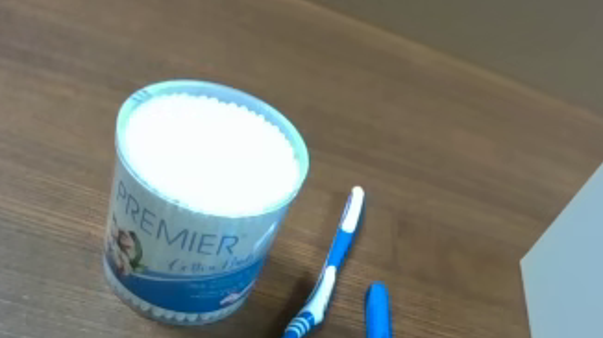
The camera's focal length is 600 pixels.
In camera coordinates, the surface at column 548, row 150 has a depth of 0.525 meters.
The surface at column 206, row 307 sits 0.266 meters from the camera.
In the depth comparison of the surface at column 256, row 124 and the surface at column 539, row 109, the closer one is the surface at column 256, row 124.
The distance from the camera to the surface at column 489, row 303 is 0.348 meters.
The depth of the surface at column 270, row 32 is 0.520 meters.
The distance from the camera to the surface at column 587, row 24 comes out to 0.576 meters.
